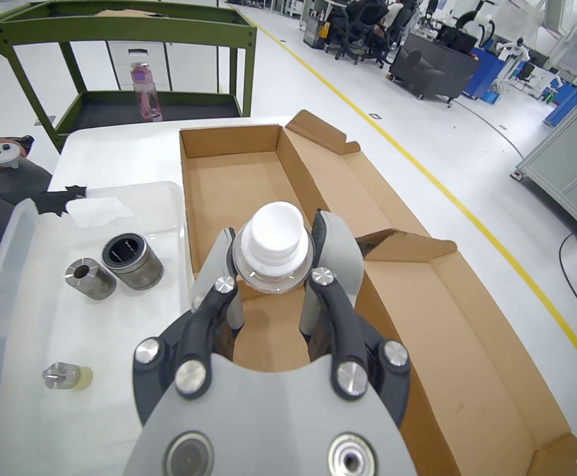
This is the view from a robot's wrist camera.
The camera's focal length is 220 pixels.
1. Is the pink bottle at (145, 92) less than 40 cm from the camera?
no
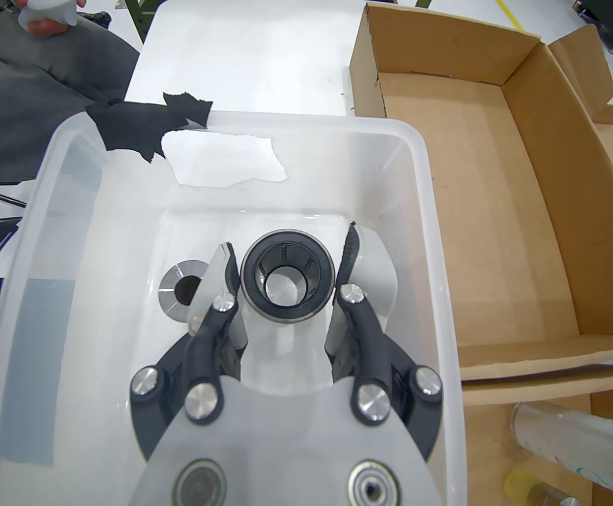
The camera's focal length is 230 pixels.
2. Is the spot at (516, 132) less than 10 cm from the camera?
no
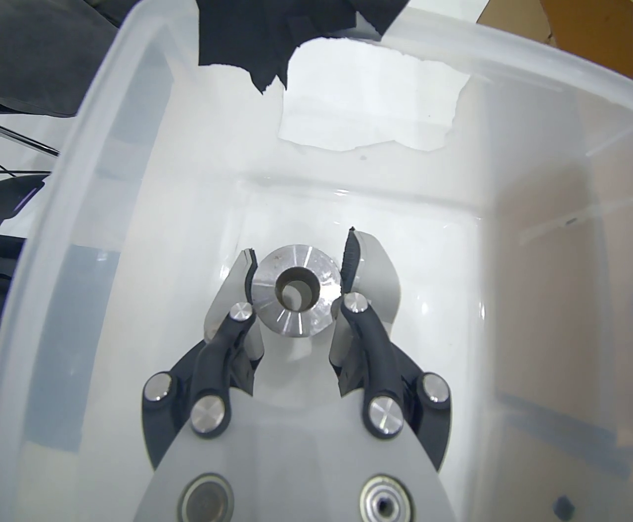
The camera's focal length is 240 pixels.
3. Is the silver metal bushing at (277, 305) less than 18 cm from the camera?
yes
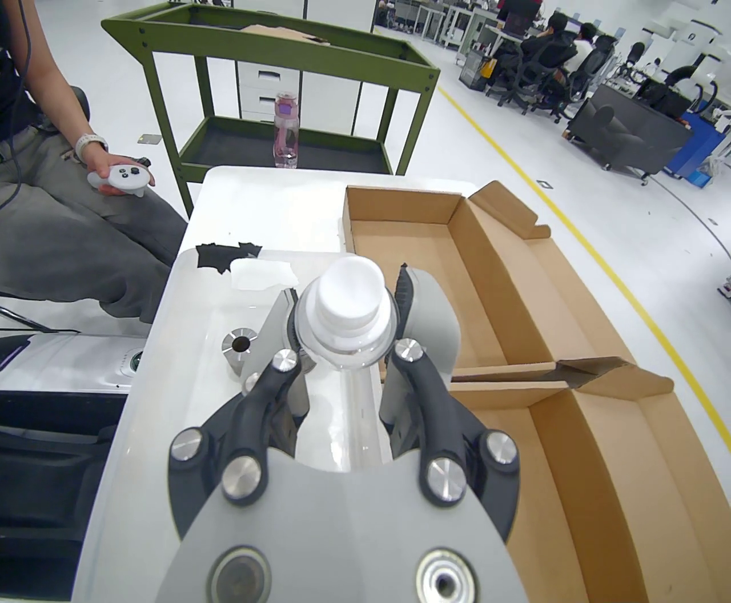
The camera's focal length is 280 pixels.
4. Is the metal sleeve at (239, 349) less than 20 cm from the camera?
no
